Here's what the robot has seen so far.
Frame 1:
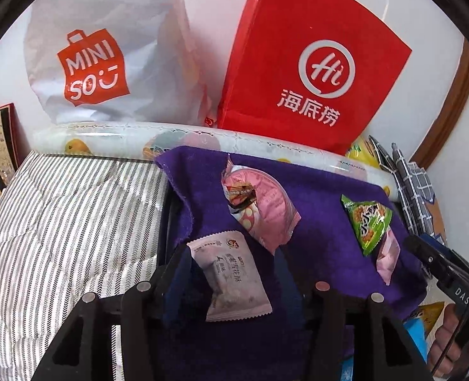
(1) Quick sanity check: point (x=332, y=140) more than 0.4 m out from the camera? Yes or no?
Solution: No
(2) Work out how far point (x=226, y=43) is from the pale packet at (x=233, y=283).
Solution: Straight line: 0.341 m.
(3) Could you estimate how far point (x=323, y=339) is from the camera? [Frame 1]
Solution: The depth is 0.045 m.
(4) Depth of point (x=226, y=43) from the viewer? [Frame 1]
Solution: 0.261 m, roughly.
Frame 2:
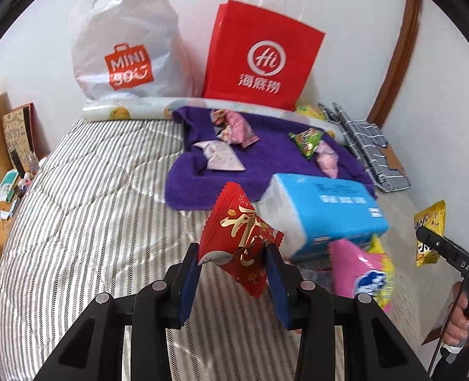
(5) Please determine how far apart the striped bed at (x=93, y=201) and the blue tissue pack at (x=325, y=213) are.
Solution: Close to 0.254 m.
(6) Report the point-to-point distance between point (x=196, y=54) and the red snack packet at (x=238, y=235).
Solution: Best guess: 0.497 m.
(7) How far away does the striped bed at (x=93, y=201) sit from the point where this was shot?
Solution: It's 0.187 m away.
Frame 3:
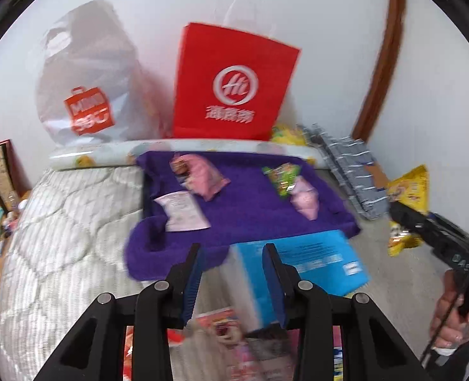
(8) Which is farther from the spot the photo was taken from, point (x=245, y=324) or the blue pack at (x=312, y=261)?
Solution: Probably the blue pack at (x=312, y=261).
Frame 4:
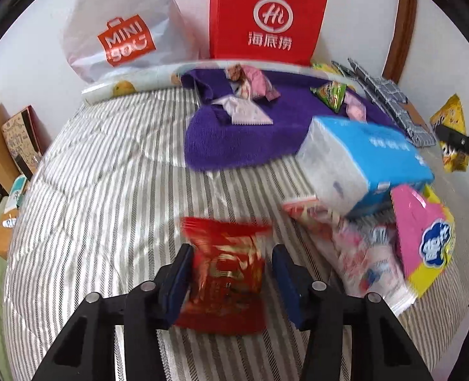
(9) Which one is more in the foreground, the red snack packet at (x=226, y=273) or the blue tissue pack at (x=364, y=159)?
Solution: The red snack packet, I think.
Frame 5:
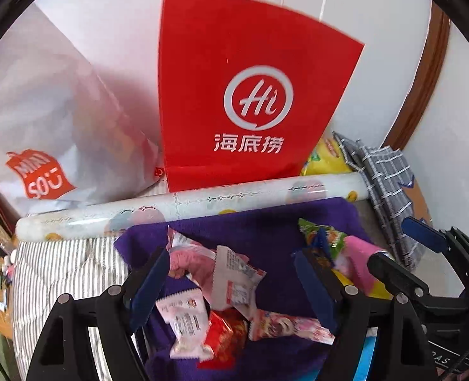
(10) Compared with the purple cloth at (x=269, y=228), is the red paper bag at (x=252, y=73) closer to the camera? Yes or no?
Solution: Yes
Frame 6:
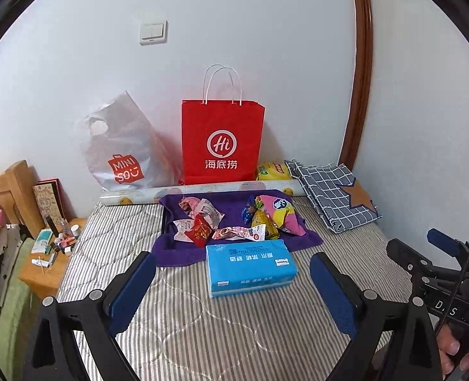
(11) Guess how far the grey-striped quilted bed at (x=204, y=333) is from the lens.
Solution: The grey-striped quilted bed at (x=204, y=333) sits about 0.248 m away.
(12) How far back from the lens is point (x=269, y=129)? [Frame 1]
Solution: About 0.265 m.
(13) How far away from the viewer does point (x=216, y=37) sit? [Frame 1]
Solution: 0.251 m.
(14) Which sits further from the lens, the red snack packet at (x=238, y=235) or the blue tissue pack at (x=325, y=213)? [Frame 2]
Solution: The blue tissue pack is more distant.
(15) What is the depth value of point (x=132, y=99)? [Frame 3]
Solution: Looks like 0.280 m.
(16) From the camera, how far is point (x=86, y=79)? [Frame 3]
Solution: Estimated at 0.204 m.
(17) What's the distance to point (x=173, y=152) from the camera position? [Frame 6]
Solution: I'd estimate 0.654 m.
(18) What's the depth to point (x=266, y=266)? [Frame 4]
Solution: About 0.123 m.
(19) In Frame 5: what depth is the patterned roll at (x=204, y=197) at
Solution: Depth: 0.238 m.
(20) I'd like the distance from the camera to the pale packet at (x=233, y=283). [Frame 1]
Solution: Close to 0.125 m.
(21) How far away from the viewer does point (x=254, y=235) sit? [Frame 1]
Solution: About 0.166 m from the camera.
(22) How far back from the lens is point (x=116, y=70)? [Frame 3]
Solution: It's roughly 0.225 m from the lens.
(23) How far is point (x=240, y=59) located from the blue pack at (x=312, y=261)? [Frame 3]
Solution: roughly 0.353 m
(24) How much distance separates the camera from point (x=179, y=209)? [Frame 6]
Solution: 0.509 m.
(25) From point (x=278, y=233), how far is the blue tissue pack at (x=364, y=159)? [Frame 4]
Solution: Close to 0.086 m.
